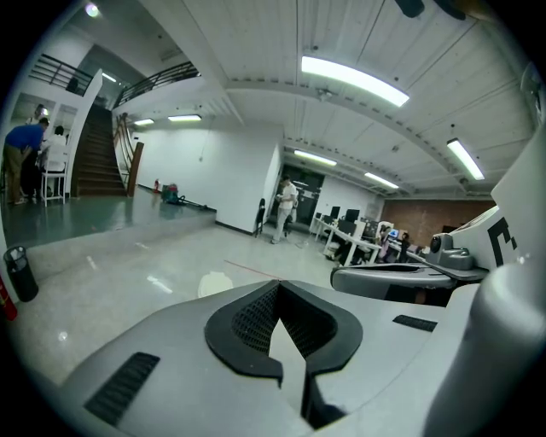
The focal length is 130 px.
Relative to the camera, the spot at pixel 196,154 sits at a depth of 291.2 cm.
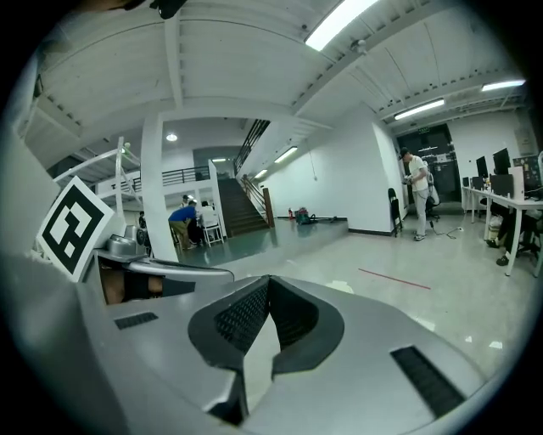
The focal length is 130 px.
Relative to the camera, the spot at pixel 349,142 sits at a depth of 236.6 cm.
